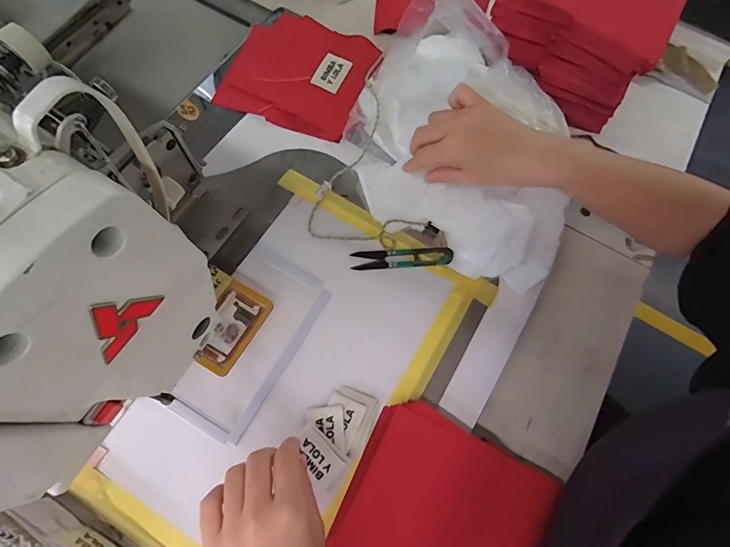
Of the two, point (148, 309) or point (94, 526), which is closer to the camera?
point (148, 309)

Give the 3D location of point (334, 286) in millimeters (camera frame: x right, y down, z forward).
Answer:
(-31, 14, 405)

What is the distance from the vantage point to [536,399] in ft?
1.28

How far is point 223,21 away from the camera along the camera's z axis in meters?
0.53

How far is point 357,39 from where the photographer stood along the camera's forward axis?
50.4cm

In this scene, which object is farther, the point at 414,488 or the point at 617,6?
the point at 617,6

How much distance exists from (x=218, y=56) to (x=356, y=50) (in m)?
0.18

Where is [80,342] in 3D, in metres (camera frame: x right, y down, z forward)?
(-0.121, 0.029, 0.168)

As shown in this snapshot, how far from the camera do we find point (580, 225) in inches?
18.34

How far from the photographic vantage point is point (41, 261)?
13.9cm

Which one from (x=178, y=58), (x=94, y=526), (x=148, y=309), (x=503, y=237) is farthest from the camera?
(x=178, y=58)

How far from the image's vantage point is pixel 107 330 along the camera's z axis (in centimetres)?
17.8

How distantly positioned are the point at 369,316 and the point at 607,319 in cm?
26.0

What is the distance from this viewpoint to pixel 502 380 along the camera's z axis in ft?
1.29

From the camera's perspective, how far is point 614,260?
18.07 inches

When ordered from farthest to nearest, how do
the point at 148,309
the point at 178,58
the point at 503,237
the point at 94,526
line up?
the point at 178,58 → the point at 503,237 → the point at 94,526 → the point at 148,309

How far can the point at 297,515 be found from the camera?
9.94 inches

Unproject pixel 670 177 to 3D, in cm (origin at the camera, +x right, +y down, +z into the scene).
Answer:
(28.1, -8.9, 36.4)

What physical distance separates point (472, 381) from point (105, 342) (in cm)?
31.2

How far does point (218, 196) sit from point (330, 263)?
135mm

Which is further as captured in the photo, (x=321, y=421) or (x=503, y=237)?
(x=503, y=237)

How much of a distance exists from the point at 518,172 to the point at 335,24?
0.41 metres

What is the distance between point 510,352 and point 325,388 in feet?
0.61
